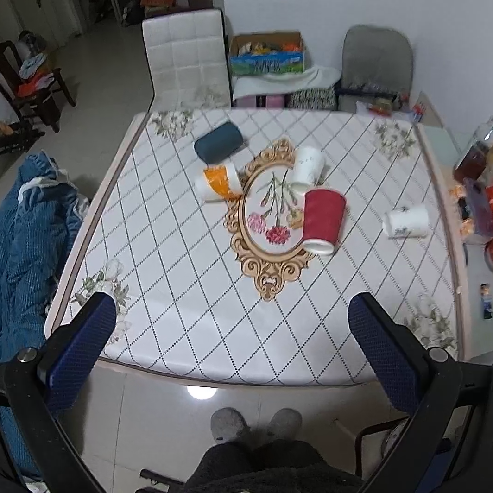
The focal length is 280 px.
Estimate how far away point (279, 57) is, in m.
1.14
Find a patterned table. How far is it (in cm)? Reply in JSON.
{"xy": [182, 313], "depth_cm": 49.3}
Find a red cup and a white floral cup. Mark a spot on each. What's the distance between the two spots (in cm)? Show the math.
Red cup: pixel (322, 220), depth ≈ 50.8 cm
White floral cup: pixel (308, 167), depth ≈ 58.6 cm
Gap across the image ≈ 11.1 cm
Depth gap = 58.6 − 50.8 = 7.8 cm
Total distance = √(gap across the image² + depth gap²) = √(11.1² + 7.8²) = 13.6 cm
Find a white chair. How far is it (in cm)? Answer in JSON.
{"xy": [185, 60], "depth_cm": 127.8}
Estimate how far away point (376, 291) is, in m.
0.48
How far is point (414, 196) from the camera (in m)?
0.58
